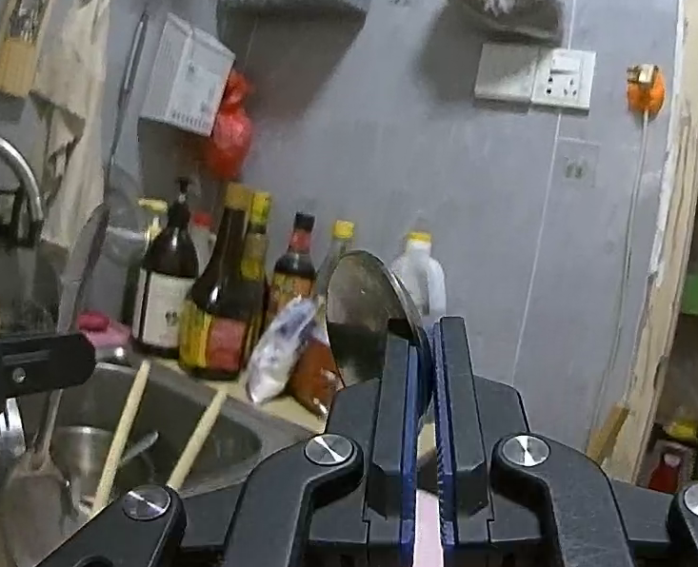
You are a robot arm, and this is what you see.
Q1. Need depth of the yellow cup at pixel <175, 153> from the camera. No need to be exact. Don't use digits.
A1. not visible

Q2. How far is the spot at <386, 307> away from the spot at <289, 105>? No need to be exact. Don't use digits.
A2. ninety centimetres

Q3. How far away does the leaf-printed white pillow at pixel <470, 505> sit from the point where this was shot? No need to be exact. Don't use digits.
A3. can't see any leaf-printed white pillow

